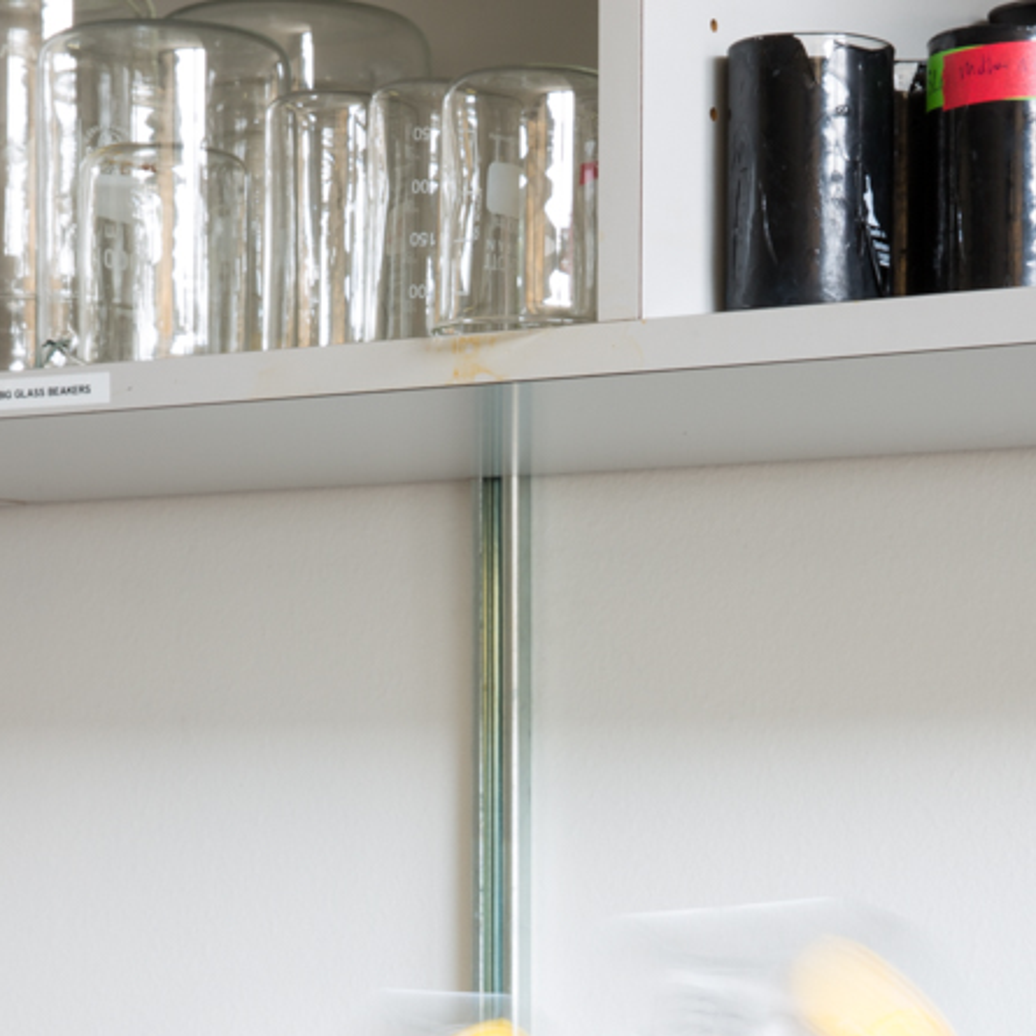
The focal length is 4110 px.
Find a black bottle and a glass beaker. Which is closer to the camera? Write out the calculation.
Black bottle: at (811, 168), depth ≈ 156.4 cm
Glass beaker: at (143, 115), depth ≈ 180.2 cm
Comparison: 156.4 < 180.2
Answer: black bottle
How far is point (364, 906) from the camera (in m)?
1.993
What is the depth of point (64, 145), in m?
1.807
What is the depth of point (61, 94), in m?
1.811
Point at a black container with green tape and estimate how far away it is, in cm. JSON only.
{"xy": [1013, 157], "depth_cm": 154.7}
